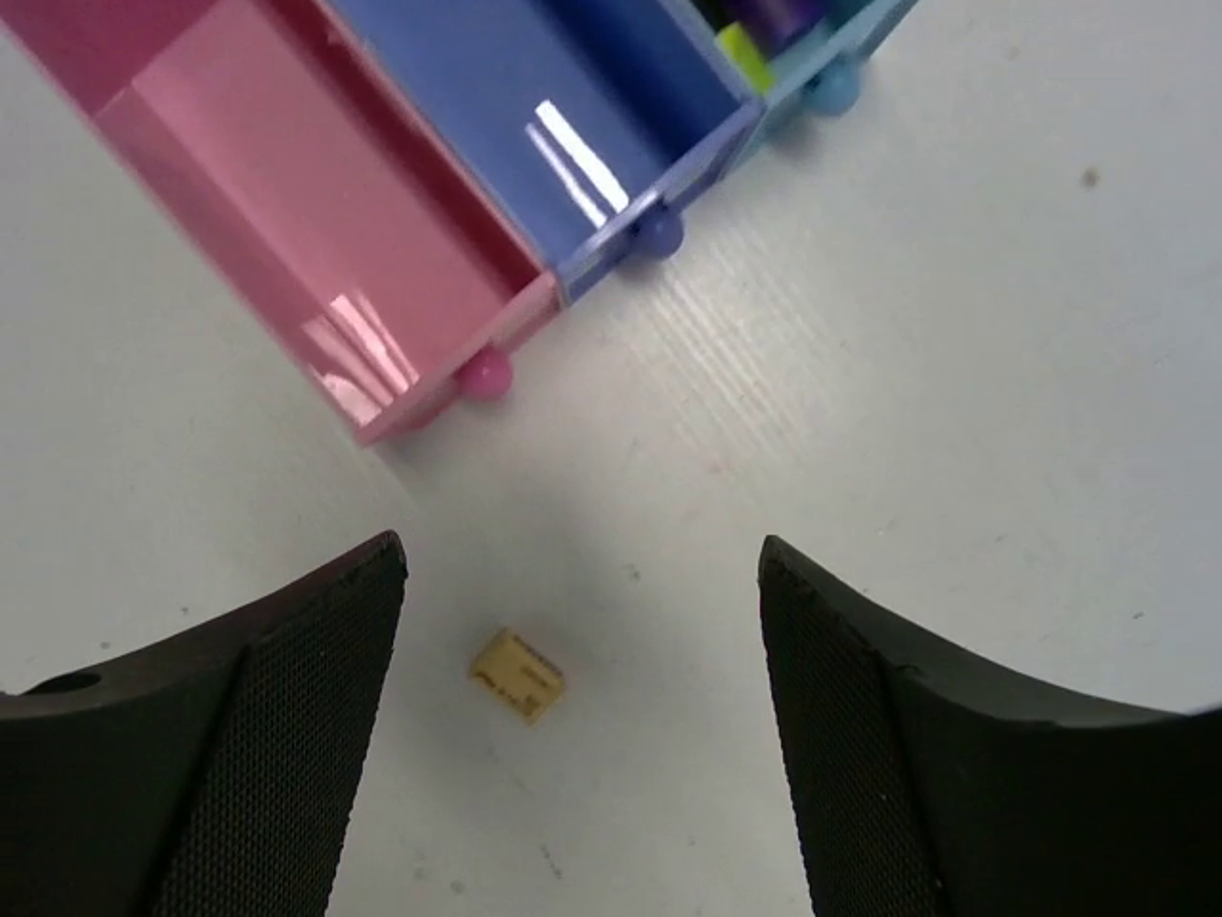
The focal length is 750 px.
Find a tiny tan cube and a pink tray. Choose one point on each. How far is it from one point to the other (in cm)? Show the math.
Tiny tan cube: pixel (518, 677), depth ≈ 28.6 cm
Pink tray: pixel (327, 191), depth ≈ 27.6 cm
Gap across the image ≈ 19.5 cm
Depth gap = 28.6 − 27.6 = 1.0 cm
Total distance = √(gap across the image² + depth gap²) = √(19.5² + 1.0²) = 19.5 cm
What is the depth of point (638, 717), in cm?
30.1
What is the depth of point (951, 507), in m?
0.29
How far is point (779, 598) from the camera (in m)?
0.13
